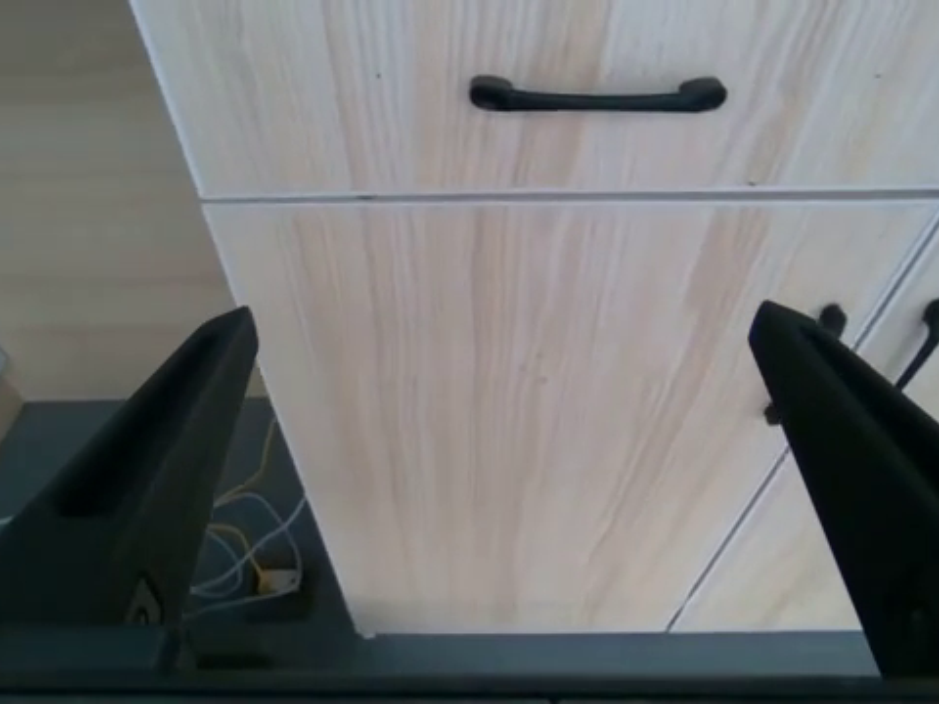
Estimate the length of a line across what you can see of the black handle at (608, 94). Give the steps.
Real size ≈ 13.9 cm
Edge pixels: (470, 94), (726, 94)
Apparent size = 726 − 470 = 256 px
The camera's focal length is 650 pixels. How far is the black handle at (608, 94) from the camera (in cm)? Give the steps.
Distance = focal length × real size ÷ apparent size = 650 × 13.9 ÷ 256 = 35.3 cm
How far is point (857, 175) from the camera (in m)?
0.411
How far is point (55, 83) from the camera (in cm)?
82.4
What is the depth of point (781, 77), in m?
0.353
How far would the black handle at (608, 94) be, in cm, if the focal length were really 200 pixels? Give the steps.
Distance = focal length × real size ÷ apparent size = 200 × 13.9 ÷ 256 = 10.9 cm
